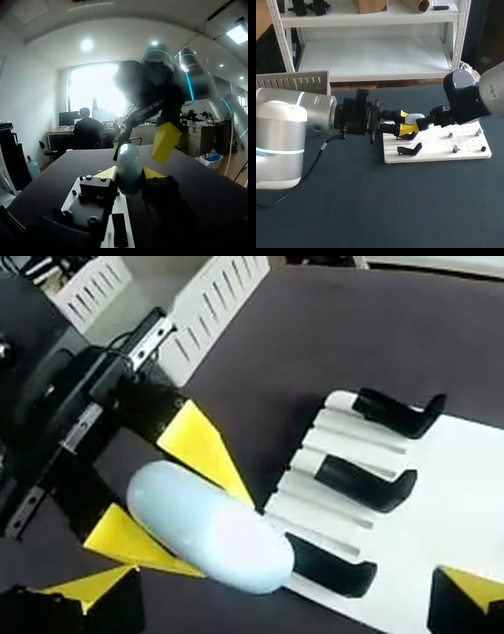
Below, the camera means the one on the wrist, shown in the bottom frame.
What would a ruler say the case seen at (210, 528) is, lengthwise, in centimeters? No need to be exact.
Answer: 6 centimeters
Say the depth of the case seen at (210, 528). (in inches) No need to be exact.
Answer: 4 inches
